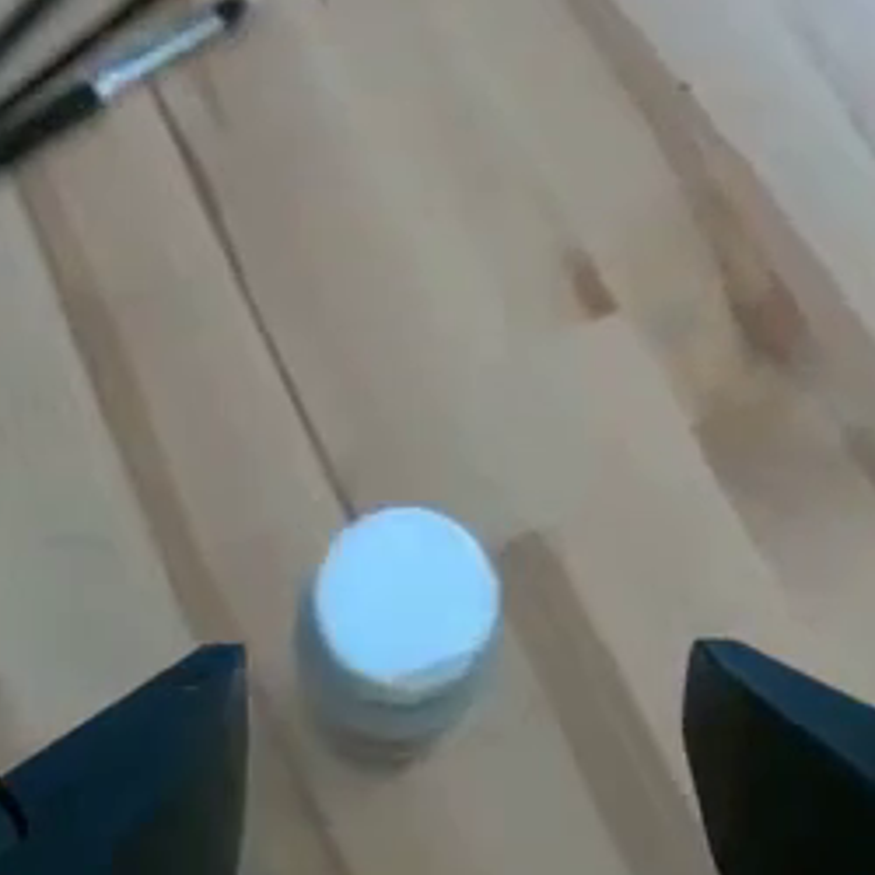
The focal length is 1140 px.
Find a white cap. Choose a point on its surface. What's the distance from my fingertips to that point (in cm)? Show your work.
Where the fingertips would meet: pixel (496, 700), depth ~ 10.9 cm
White cap: pixel (404, 582), depth ~ 16.6 cm
Ahead = object depth - fingertip depth = 16.6 - 10.9 = 5.7 cm
Right of the fingertips ~ -0.8 cm
Down from the fingertips ~ -0.7 cm
Straight-line distance = sqrt(ahead**2 + right**2 + down**2) = sqrt(5.7**2 + (-0.8)**2 + (-0.7)**2) = 5.8 cm
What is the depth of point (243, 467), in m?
0.276
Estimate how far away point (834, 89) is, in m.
0.319
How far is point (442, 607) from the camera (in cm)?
16.6
